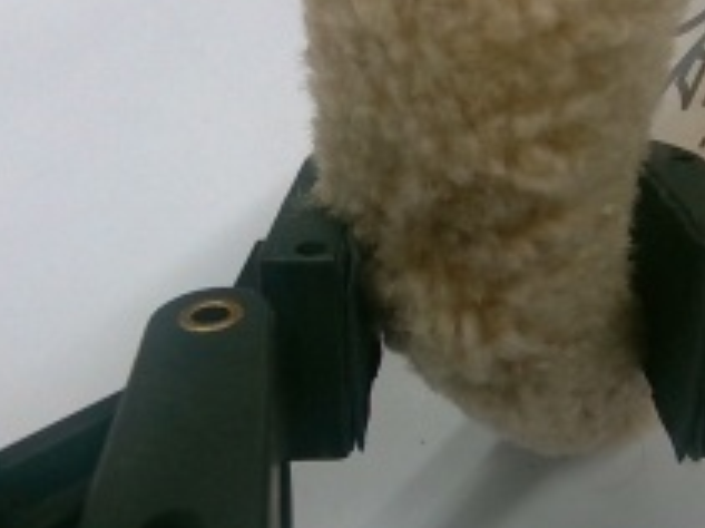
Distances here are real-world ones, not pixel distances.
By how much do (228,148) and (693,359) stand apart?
123mm

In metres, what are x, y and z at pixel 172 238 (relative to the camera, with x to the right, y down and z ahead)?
(-0.038, -0.006, 0.164)

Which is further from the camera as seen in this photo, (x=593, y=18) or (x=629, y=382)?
(x=629, y=382)

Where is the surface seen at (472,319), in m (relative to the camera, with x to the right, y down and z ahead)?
(0.015, 0.007, 0.086)

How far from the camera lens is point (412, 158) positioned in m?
0.08

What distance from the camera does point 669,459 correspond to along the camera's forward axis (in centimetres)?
12.2

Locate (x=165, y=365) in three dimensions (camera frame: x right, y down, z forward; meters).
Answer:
(-0.017, 0.010, 0.073)

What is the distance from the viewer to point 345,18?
0.08 m

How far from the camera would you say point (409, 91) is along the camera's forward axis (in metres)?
0.08

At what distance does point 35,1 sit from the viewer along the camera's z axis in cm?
21.6

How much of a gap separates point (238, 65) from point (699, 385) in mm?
146

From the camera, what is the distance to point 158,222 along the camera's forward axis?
0.17m

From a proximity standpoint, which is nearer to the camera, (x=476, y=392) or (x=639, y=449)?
(x=476, y=392)

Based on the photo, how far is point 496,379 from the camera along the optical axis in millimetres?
90

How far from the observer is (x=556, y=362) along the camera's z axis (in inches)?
3.49

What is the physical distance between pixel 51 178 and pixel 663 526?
14.9cm

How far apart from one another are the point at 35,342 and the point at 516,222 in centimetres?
11.2

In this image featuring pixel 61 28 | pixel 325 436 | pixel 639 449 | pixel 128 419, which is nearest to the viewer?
pixel 128 419

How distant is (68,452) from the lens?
0.241 ft

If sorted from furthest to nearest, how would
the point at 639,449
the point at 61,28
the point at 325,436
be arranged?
the point at 61,28 → the point at 639,449 → the point at 325,436

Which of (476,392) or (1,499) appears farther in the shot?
(476,392)

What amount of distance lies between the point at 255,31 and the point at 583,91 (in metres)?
0.14

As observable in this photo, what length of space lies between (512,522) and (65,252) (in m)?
0.11
